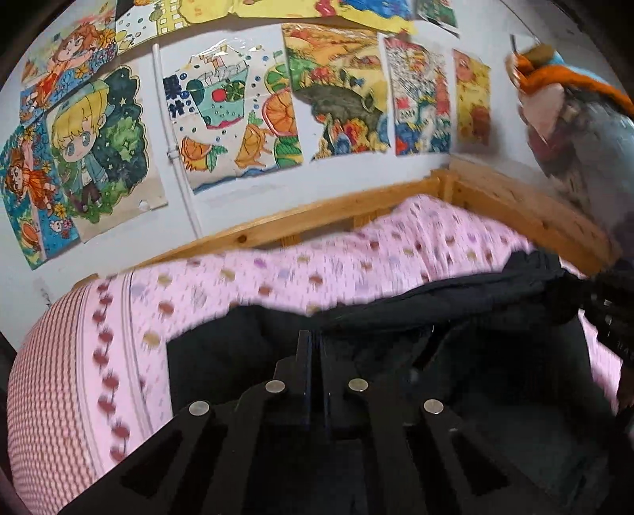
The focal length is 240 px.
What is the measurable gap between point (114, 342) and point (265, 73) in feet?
1.755

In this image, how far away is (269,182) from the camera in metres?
0.524

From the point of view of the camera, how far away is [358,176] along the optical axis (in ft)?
1.967

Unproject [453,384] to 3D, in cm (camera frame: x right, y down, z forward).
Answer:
(14.5, 11.4, 20.6)

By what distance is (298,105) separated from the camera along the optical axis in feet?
1.466

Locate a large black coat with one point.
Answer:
(435, 301)

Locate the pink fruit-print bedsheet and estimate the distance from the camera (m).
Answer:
(317, 260), 0.364 m

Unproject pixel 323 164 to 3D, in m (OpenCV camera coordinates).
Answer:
(0.023, -0.264, 0.550)

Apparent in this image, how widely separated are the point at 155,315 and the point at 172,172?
1.111ft

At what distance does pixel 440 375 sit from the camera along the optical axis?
0.677 ft

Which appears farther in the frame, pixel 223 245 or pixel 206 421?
pixel 223 245

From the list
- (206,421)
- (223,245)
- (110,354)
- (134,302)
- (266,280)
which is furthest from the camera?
(223,245)

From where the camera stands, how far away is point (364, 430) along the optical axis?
0.061 meters

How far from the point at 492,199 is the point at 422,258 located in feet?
1.317

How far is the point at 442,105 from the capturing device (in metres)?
0.552

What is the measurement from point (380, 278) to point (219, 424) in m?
0.309

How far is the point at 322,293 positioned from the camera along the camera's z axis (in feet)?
1.068

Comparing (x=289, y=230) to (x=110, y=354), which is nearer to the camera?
(x=110, y=354)

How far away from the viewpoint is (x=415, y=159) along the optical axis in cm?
62.9
